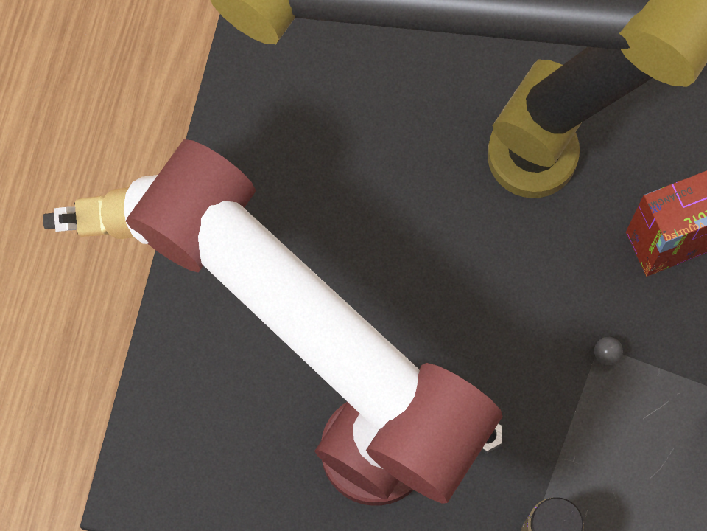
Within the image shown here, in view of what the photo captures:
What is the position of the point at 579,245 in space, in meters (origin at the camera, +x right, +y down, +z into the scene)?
(0.303, -0.027, 2.438)

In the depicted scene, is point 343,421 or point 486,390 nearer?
point 343,421

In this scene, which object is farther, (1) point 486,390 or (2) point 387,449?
(1) point 486,390

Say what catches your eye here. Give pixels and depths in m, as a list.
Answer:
- ball [608,350]: 2.358 m

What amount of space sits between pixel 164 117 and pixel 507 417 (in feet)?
3.861

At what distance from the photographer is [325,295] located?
206.2 centimetres

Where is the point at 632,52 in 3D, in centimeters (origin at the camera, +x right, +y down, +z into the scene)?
(29.3, -22.2, 189.9)

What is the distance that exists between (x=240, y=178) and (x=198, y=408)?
1.275 feet

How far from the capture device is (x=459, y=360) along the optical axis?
2.393 metres

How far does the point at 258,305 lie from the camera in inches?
81.75

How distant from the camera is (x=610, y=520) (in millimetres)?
2333

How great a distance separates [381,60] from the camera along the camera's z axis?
251.3 cm

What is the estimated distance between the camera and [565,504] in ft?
7.236

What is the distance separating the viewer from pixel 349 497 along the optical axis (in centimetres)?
232.4

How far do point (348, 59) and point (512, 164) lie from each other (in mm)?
278

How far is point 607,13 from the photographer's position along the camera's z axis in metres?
1.875

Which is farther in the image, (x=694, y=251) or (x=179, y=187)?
(x=694, y=251)

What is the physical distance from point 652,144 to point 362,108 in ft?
1.308
